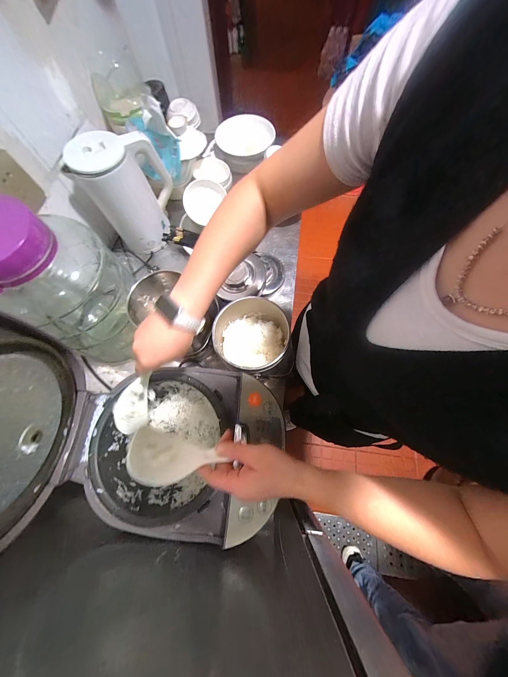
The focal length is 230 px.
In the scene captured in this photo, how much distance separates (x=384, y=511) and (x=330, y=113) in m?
0.398

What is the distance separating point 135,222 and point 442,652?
135.7 cm

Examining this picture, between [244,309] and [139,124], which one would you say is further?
[139,124]

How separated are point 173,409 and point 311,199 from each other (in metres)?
0.461

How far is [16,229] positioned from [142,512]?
1.495ft

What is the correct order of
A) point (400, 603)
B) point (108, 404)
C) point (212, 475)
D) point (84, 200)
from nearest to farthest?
point (212, 475)
point (108, 404)
point (84, 200)
point (400, 603)

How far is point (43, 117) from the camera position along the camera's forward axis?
0.574 metres

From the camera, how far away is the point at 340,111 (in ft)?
0.674

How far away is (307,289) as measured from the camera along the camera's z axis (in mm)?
1543

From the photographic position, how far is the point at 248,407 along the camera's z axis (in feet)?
1.234

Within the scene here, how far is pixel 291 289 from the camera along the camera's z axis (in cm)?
68.0

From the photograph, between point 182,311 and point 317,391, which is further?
point 317,391

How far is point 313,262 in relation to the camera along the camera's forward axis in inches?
62.77

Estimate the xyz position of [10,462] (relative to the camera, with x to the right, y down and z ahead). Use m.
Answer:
(-0.294, 0.150, 0.284)

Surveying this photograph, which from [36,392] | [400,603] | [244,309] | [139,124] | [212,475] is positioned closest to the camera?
[212,475]

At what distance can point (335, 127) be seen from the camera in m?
0.211

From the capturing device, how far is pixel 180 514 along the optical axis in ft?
1.159

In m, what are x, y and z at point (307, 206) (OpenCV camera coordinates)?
(0.069, -0.170, 0.303)

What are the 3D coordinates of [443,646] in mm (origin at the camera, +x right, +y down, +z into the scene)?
(470, 762, 581)

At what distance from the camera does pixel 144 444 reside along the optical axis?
278 millimetres

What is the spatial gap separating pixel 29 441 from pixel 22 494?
0.225 ft

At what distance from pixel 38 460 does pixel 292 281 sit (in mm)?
642
